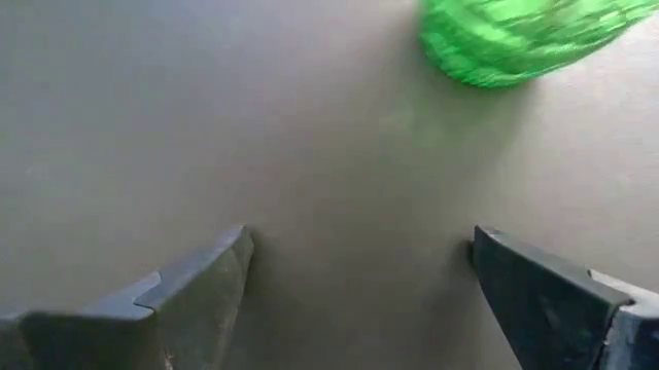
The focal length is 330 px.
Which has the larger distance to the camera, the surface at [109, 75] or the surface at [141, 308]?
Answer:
The surface at [109, 75]
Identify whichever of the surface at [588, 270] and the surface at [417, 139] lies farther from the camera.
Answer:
The surface at [417, 139]
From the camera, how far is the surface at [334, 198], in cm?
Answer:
About 12.5 centimetres
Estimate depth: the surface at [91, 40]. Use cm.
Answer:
About 14.1 centimetres
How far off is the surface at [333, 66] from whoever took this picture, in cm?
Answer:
About 13.9 centimetres
